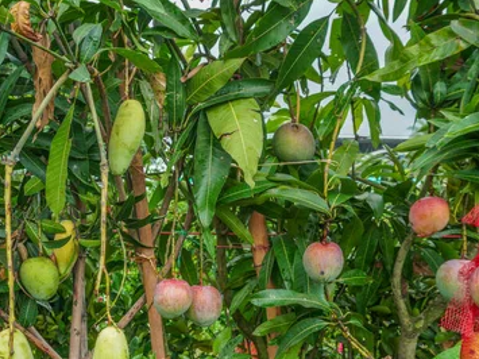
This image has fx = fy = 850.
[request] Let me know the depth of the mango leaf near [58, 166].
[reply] 1.44 meters.
